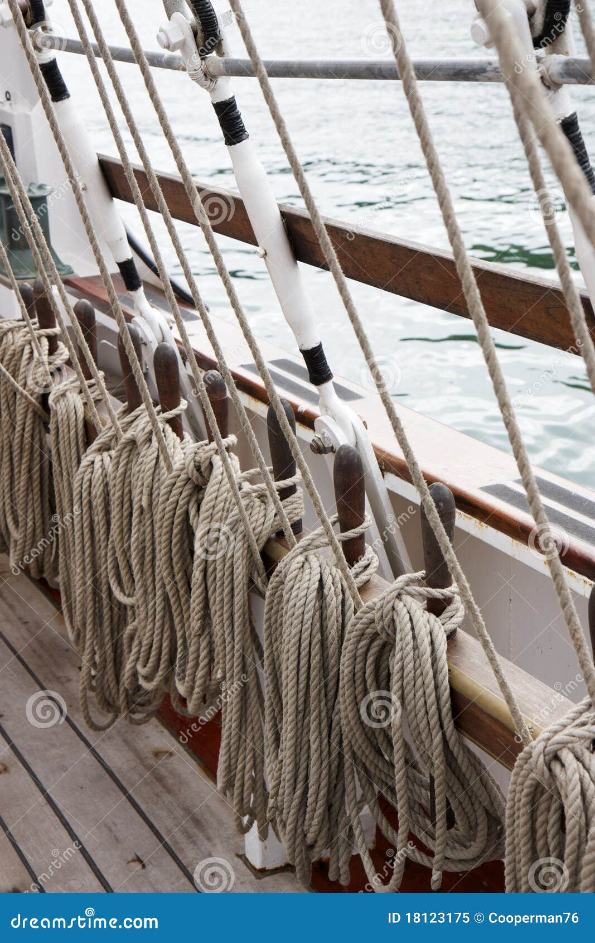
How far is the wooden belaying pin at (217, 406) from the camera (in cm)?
386.7
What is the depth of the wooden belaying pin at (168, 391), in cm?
401.7
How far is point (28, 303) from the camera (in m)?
4.587
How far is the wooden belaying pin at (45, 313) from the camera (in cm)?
451.8
